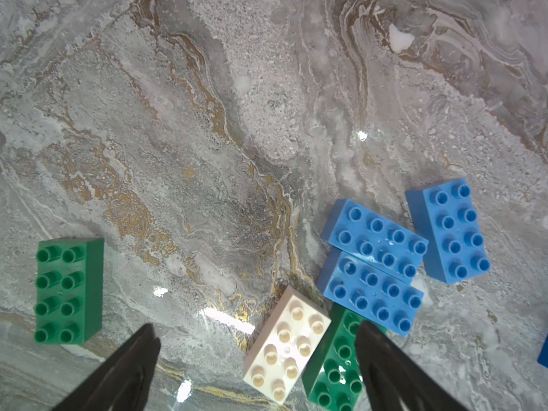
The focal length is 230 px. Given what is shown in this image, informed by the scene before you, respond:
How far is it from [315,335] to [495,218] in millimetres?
164

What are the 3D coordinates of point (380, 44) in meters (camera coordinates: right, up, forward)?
(0.081, 0.117, 0.182)

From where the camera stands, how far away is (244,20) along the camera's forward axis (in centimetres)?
17.2

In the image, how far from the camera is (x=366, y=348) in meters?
0.09

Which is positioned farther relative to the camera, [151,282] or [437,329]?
[437,329]

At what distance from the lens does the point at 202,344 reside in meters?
0.17

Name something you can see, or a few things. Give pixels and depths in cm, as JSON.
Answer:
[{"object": "white brick", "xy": [287, 347], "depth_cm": 15.7}, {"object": "lone green brick", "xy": [68, 289], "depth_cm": 13.8}]

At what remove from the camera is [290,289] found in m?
0.17

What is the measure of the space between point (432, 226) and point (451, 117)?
0.280 feet

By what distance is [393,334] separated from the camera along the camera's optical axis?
185 mm

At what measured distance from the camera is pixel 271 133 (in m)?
0.17

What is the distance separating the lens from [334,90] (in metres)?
0.18

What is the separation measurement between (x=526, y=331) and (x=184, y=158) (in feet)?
0.96

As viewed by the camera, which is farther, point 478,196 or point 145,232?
point 478,196

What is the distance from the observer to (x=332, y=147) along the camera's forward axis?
179 mm

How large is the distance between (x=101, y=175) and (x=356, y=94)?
201mm

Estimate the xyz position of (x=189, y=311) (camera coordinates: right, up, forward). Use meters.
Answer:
(-0.064, -0.074, 0.169)
